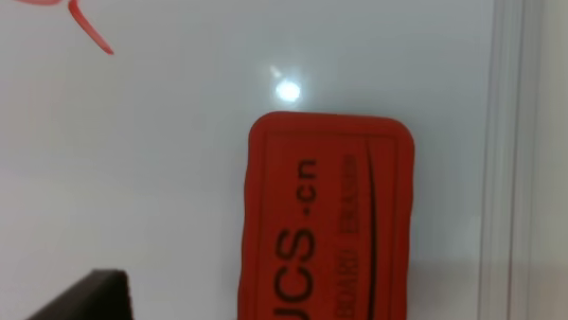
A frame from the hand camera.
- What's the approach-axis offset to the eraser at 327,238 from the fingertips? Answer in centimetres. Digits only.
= 9.2
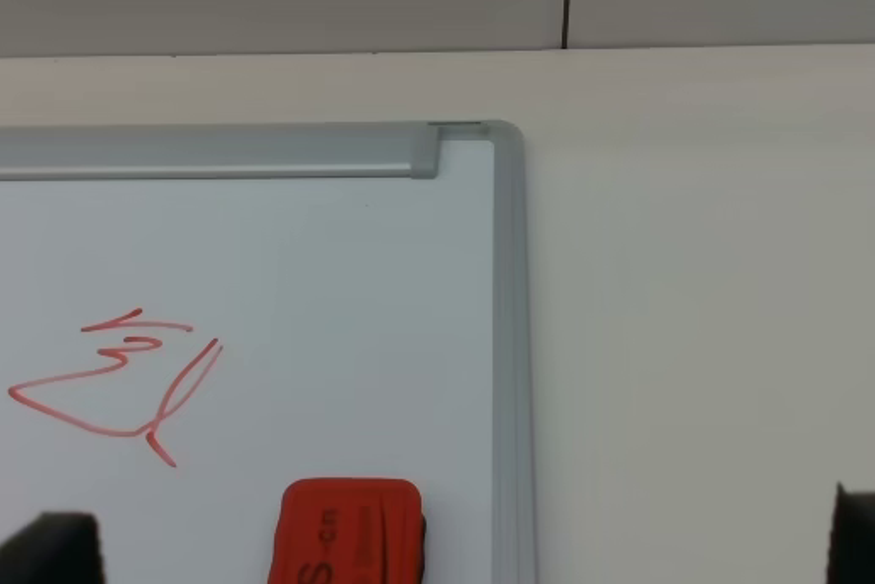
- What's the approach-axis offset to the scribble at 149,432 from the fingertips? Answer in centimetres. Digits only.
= 31.4
